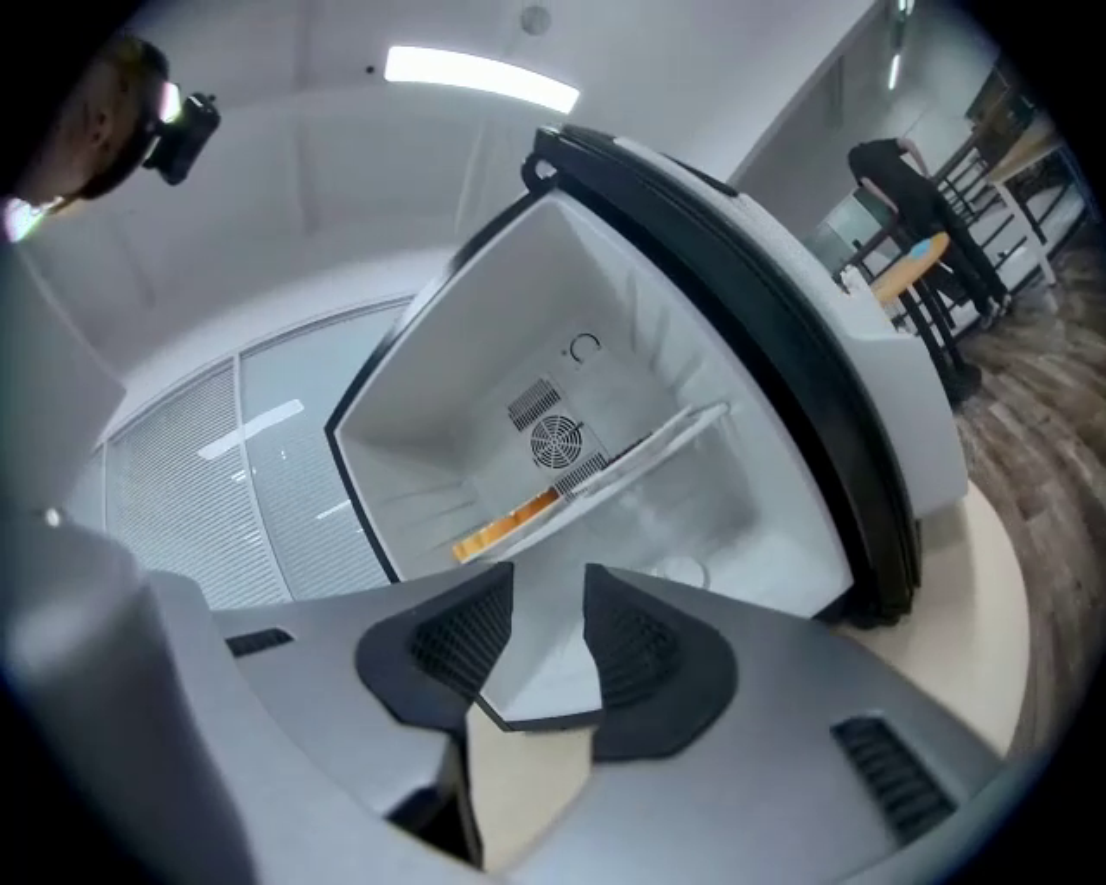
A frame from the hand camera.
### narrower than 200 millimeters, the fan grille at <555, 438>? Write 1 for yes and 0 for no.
1

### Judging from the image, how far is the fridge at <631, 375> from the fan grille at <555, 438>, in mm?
approximately 147 millimeters

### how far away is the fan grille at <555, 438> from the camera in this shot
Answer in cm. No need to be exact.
approximately 40 centimeters

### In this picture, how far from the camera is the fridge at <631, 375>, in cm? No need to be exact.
approximately 37 centimeters

